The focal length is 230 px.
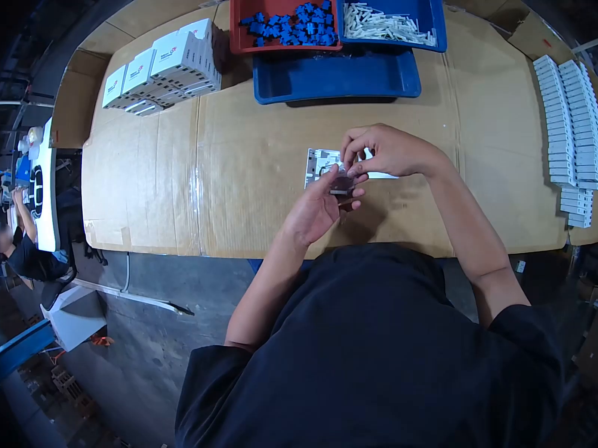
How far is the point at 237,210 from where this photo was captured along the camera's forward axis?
1.663 ft

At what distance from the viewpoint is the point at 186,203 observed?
519 millimetres

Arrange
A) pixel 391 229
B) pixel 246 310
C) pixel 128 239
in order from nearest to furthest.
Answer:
pixel 246 310 < pixel 391 229 < pixel 128 239

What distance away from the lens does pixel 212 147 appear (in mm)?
492

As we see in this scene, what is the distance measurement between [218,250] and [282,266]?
0.700ft

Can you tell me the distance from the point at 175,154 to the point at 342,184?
41.9 cm

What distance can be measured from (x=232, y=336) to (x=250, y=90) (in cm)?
52.7

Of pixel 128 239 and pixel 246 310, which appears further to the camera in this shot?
pixel 128 239

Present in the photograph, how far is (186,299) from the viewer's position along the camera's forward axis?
1377 mm

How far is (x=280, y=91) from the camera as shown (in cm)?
44.4

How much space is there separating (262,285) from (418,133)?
1.484ft

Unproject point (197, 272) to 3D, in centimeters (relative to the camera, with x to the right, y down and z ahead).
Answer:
(-64.5, 30.4, 134.2)

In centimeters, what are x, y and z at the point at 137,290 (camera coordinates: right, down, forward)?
(-128.3, 50.5, 143.0)

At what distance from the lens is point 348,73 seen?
417 mm

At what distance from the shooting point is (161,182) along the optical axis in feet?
1.707

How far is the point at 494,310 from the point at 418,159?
0.247 metres

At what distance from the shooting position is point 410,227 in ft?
1.520

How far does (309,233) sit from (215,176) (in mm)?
271

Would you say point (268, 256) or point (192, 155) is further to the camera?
point (192, 155)

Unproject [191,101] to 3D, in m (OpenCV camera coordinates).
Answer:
(-0.277, -0.312, 0.480)

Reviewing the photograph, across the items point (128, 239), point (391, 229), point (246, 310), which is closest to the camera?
point (246, 310)

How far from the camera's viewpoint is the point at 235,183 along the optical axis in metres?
0.498
